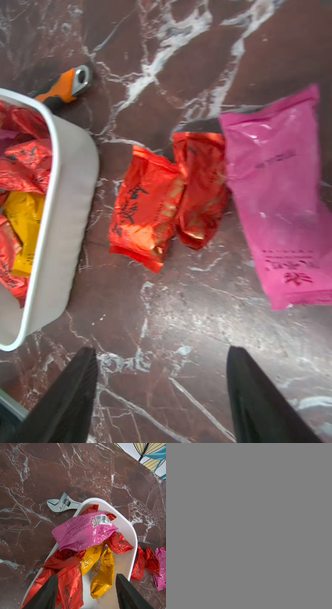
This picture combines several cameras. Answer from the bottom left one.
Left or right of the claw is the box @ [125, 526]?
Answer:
right
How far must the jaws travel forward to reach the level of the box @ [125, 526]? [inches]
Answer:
roughly 5.8 inches
